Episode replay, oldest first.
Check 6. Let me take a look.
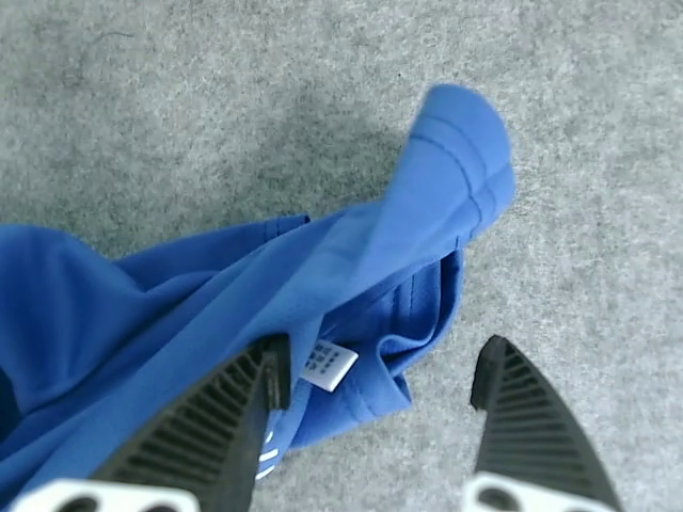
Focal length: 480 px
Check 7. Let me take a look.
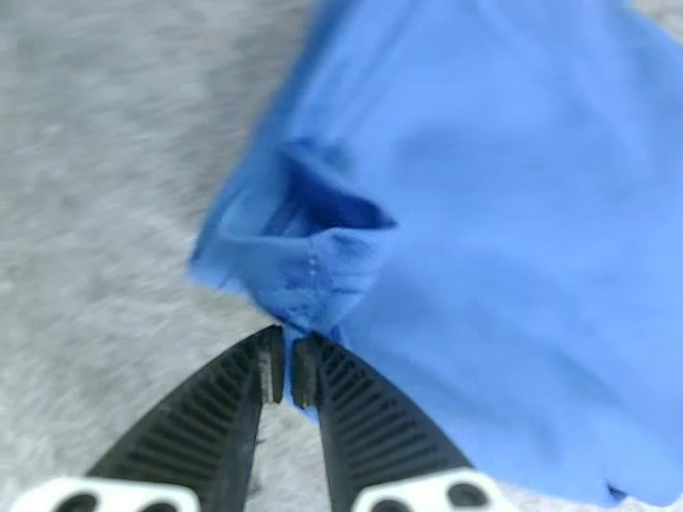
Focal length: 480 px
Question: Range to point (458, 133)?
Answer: About 14.6 cm from the camera.

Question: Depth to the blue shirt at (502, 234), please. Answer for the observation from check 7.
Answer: The depth is 15.2 cm.

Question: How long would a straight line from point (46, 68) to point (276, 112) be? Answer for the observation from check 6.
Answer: Approximately 10.7 cm.

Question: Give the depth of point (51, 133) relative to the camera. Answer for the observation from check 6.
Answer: 21.4 cm.

